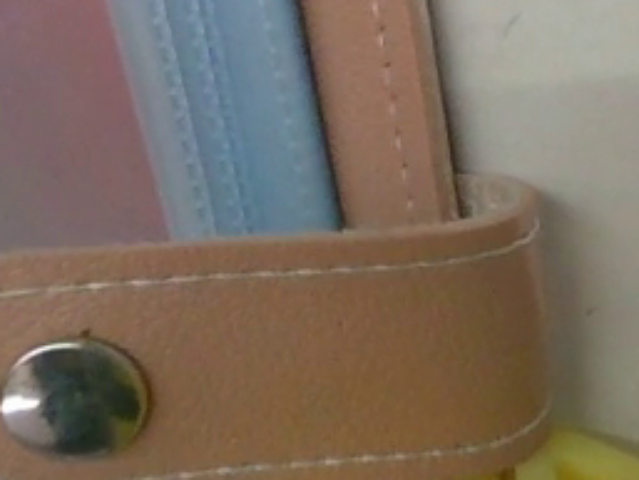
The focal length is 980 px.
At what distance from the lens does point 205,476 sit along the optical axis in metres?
0.077

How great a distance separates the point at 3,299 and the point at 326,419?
0.081 feet

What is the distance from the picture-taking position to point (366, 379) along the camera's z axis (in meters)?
0.073

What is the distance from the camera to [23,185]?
3.95 inches

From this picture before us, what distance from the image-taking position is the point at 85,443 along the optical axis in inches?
3.03

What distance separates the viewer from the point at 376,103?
80mm

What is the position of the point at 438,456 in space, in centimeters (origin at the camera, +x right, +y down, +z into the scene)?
(0.9, 1.6, 7.5)

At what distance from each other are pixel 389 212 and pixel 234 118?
0.050 feet

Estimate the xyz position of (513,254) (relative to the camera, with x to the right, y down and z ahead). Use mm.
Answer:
(14, 1, 71)

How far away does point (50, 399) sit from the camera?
0.251 feet

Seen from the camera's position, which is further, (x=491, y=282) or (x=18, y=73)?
(x=18, y=73)

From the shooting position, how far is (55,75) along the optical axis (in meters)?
0.093

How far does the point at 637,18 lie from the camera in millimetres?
73

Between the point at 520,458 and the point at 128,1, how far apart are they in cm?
5.0

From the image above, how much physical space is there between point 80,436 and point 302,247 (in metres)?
0.022

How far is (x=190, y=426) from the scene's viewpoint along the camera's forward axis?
0.076 metres

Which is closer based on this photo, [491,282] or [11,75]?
[491,282]

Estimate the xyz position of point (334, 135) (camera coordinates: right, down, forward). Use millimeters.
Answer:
(1, -9, 82)

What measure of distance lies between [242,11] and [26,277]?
0.026m
